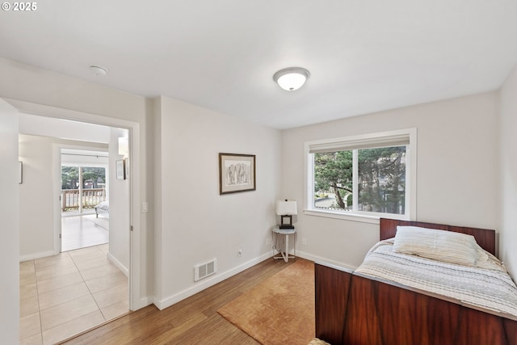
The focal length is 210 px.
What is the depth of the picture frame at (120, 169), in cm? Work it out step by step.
Opposite edges: (120, 159), (121, 180)
Actual size ≈ 32.9 cm
Size in pixels = √((121 − 120)² + (180 − 159)²) = 21 px
Depth = focal length × actual size ÷ size in pixels = 210 × 32.9 ÷ 21 = 329.0 cm
